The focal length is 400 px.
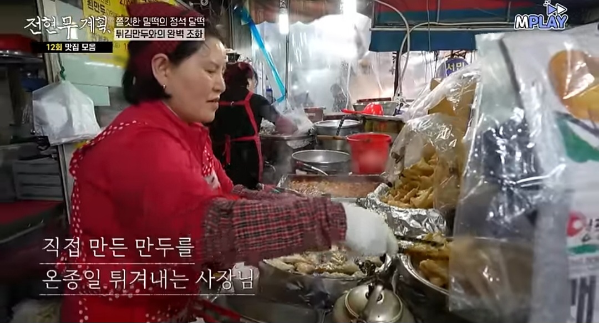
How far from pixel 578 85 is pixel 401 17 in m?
1.87

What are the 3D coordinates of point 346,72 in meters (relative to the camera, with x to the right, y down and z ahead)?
(0.49, -0.91, 4.08)

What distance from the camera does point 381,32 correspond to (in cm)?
239

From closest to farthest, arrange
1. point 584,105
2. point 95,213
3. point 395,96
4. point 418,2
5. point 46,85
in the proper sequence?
point 584,105, point 95,213, point 46,85, point 418,2, point 395,96

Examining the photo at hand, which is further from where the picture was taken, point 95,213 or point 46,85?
point 46,85

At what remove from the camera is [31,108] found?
2.91 ft

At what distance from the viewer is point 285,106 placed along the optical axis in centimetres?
338

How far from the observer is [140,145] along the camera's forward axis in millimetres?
521

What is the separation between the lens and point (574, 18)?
143 centimetres

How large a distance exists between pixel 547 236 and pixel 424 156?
63cm

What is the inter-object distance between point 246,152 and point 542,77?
155 centimetres

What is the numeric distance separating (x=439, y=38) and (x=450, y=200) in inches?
65.4

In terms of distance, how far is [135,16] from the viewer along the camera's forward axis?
0.68 meters

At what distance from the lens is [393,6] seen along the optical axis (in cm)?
219

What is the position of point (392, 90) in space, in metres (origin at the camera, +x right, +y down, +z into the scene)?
(0.95, -0.73, 4.06)

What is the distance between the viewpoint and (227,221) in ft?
1.62

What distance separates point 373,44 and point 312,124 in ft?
2.22

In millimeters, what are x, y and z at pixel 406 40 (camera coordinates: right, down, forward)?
(610, -691, 2266)

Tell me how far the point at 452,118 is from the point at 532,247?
58 cm

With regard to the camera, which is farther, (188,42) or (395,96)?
(395,96)

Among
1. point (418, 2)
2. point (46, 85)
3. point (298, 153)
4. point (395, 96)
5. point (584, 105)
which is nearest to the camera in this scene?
point (584, 105)

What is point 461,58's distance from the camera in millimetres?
2467

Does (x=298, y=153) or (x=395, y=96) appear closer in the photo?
(x=298, y=153)
